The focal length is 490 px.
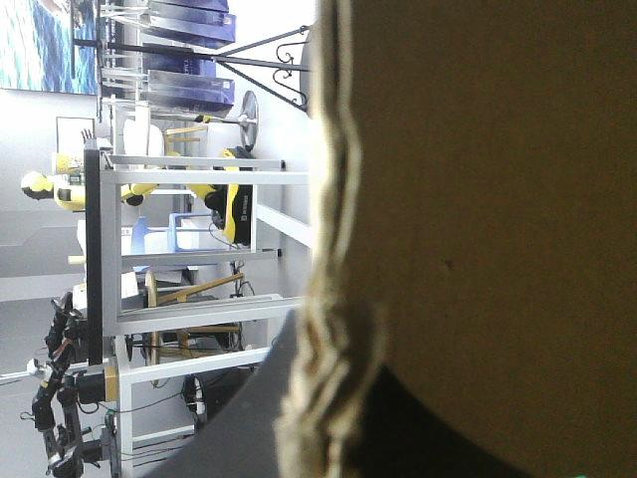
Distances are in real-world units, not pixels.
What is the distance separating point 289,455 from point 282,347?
0.04 m

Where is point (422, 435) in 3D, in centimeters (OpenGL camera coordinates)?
(1.4, -3.0, -6.6)

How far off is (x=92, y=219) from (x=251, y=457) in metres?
2.11

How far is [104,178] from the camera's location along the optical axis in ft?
6.45

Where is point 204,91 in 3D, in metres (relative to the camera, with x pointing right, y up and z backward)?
(-0.562, 0.634, -2.532)

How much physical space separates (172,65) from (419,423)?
267.7cm

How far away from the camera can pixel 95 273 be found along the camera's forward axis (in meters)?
2.06

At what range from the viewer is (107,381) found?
6.880ft

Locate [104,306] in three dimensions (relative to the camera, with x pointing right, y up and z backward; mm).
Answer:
(-901, -394, -2127)

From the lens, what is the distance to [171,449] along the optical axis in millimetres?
2119

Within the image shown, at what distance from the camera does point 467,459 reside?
0.06 meters

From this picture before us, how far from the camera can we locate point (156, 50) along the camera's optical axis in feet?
8.14

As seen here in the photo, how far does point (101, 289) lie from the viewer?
2.08 m

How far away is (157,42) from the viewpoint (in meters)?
2.48

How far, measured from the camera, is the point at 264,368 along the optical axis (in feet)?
0.29
